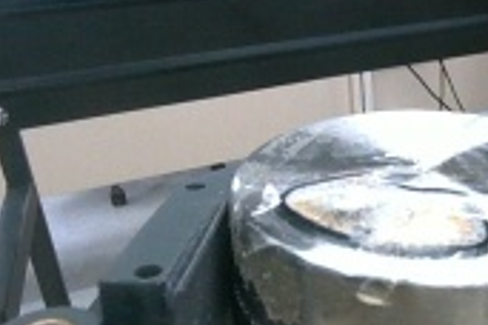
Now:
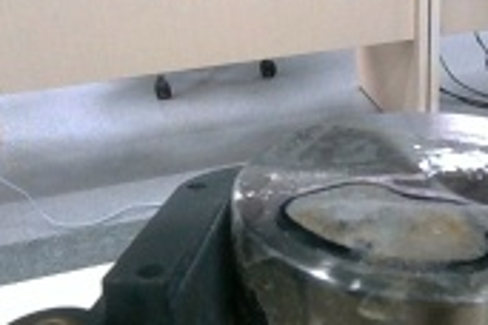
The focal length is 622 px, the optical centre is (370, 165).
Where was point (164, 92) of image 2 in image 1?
[119, 199]
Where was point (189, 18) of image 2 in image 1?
[147, 131]
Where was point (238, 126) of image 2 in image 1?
hidden
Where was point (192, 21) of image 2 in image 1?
[150, 133]
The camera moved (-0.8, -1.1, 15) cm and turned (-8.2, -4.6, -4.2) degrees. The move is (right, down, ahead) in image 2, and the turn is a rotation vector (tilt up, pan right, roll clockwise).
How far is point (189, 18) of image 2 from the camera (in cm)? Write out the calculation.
Same point in image 1: (147, 131)
Lens distortion: small
With the camera's turn undone = (147, 131) rotated by (8.2, 4.6, 4.2) degrees = (204, 28)
Parallax in x = 204 - 189 = 15 px
Pixels from centre = 204 - 370 = -166 px
Depth = (focal length × move right - pixels from centre × move ahead) / parallax = (622 × (-0.8) - (-166) × 15) / 15 = (-497.6 - (-2490)) / 15 = 1992.4 / 15 = 132.8 cm
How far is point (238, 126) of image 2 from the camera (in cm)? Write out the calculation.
Same point in image 1: hidden, so can't triangulate
Depth by eye ≈ 190.7 cm
